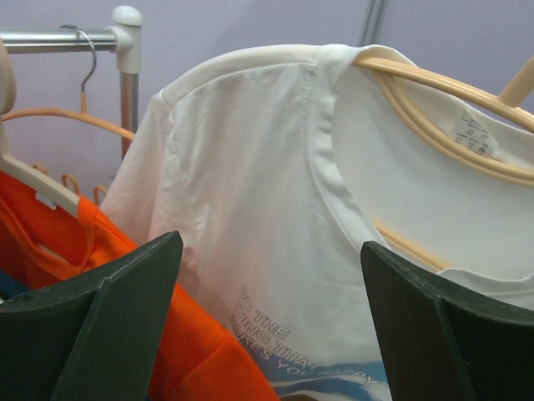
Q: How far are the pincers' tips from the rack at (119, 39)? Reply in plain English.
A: It's 30.0 cm.
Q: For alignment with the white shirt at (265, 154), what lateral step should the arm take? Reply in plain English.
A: That's 0.5 cm to the left.
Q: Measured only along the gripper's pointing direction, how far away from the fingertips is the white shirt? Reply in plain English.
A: The white shirt is 8.6 cm ahead.
